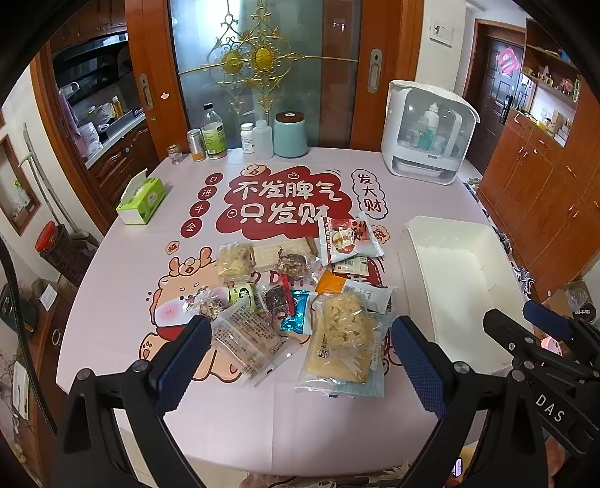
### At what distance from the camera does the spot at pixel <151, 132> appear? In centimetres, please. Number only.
67.7

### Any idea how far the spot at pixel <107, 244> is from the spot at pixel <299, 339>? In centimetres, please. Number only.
55.1

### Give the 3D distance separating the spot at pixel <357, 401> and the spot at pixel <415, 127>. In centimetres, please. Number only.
64.5

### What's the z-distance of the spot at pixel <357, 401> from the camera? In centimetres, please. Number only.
27.7

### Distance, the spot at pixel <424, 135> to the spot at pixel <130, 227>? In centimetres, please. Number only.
84.7

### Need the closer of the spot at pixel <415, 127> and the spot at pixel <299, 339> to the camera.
spot at pixel <299, 339>

